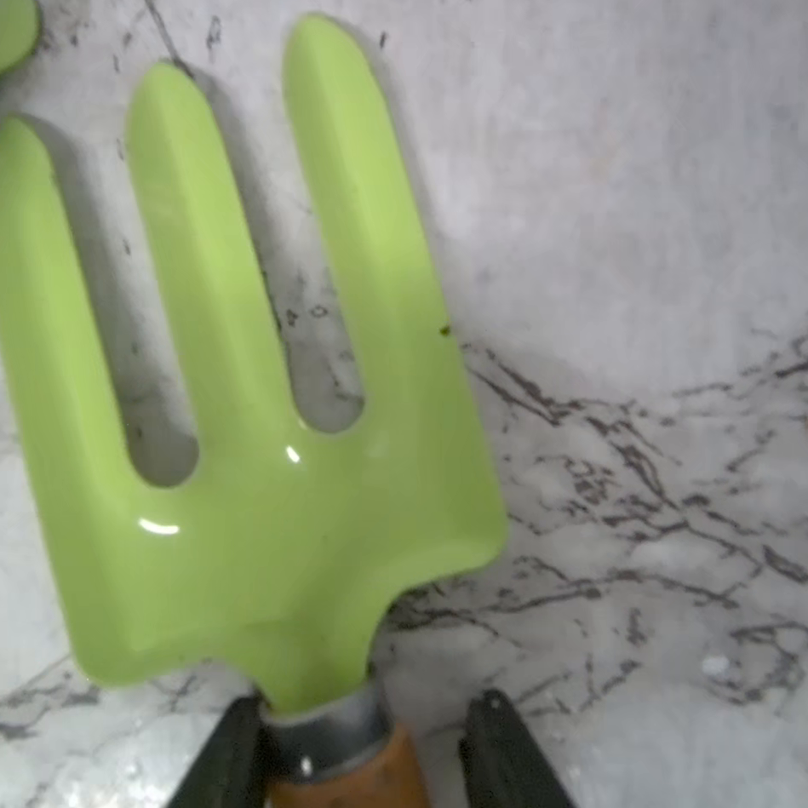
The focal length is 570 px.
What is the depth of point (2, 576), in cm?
9.6
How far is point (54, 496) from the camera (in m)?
0.088
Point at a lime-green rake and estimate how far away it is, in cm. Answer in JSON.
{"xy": [249, 566], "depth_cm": 8.6}
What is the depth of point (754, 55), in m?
0.093
